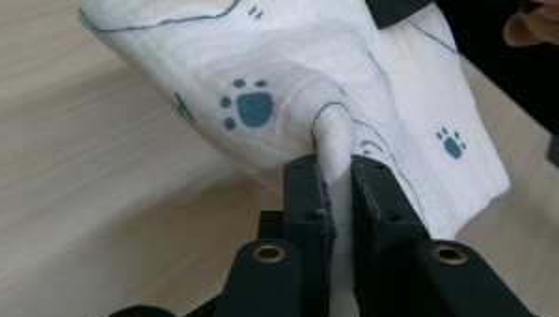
What's the depth of the spot at x=233, y=207 in this frame (centimetres)? Roughly is fine. Say it as you would aloud.
Answer: Twenty-three centimetres
Can you tell how far the spot at x=556, y=183 is from the camera (centimetres)? Roughly is fine. Say it as you would aloud.
Answer: Thirty-four centimetres
what is distance of the spot at x=103, y=2 to the camera
(Unit: centimetres) Roughly is fine. Say it as you would aloud.
Answer: Ten centimetres
What's the distance from my viewpoint to the spot at x=73, y=261 (centimetres)? Roughly is fine. Say it as you would aloud.
Answer: Eighteen centimetres
How much distance lies between the spot at x=103, y=2 and the spot at x=556, y=183, point to point (centimetres)? Roughly is fine. Say it as you would aloud.
Answer: Thirty-eight centimetres
